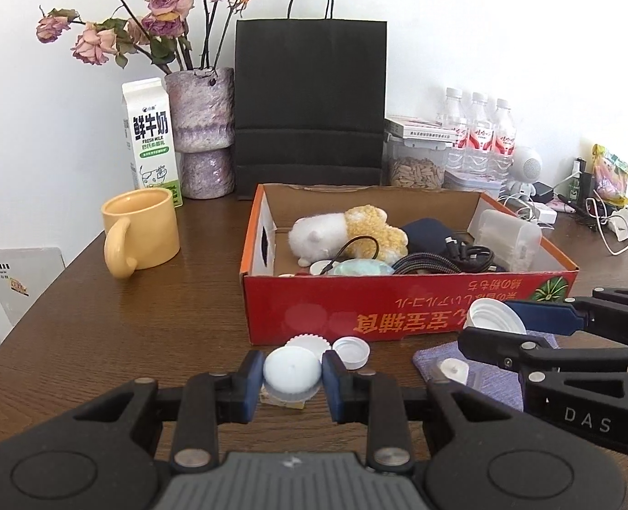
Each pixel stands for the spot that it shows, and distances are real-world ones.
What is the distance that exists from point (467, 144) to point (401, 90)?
0.563 feet

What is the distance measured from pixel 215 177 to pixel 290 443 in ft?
1.658

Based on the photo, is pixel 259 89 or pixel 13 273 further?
pixel 13 273

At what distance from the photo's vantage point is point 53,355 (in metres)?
0.242

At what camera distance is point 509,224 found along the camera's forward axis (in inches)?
13.72

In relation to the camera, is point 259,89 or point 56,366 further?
point 259,89

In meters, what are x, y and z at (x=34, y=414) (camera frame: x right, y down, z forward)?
(-0.223, 0.126, 0.181)

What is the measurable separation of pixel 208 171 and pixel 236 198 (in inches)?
2.93

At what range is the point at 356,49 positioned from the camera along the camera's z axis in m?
0.486

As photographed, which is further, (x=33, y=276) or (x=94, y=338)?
(x=33, y=276)

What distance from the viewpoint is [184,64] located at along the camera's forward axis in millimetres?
492

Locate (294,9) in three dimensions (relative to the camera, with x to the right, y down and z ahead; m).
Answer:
(-0.028, -0.470, 0.527)

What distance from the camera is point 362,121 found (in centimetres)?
54.3

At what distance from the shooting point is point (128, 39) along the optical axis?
443 mm

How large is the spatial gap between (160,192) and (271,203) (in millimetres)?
150

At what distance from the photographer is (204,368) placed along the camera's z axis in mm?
252

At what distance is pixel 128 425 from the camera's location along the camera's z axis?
0.062 meters
